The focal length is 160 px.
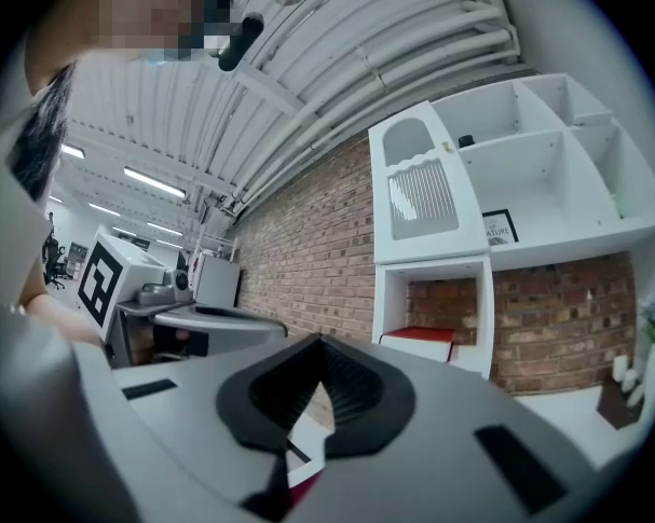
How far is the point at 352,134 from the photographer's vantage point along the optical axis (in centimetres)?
123.1

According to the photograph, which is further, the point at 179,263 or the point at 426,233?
the point at 179,263

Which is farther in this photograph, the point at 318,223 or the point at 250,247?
the point at 250,247

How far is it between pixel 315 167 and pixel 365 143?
575 millimetres

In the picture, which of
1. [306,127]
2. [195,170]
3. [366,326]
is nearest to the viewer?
[366,326]

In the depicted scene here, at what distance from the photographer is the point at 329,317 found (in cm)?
93.9

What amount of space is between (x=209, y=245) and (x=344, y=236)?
89.09 inches

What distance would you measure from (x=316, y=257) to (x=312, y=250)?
7.7cm

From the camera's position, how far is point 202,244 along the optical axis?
2212 millimetres

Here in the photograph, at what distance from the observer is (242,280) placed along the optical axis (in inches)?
81.50

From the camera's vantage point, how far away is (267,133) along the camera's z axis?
1.530 m

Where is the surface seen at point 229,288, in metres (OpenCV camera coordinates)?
(-1.258, 0.352, 1.897)

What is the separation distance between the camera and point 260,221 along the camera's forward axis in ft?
6.920

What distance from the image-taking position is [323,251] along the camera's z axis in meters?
1.114

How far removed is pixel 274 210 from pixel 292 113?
42.63 inches

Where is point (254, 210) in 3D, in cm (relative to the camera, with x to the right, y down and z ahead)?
(-121.3, -83.7, 248.9)

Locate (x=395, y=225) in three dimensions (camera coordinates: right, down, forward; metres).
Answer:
(0.200, -0.104, 0.452)

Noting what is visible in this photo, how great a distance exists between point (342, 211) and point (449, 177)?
761mm

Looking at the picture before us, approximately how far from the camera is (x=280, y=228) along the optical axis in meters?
1.654

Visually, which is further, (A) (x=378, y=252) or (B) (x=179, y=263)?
(B) (x=179, y=263)

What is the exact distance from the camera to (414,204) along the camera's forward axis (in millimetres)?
424

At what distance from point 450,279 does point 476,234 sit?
33.4cm

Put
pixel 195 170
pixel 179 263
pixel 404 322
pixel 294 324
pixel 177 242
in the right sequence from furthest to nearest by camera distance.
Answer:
pixel 177 242, pixel 179 263, pixel 195 170, pixel 294 324, pixel 404 322
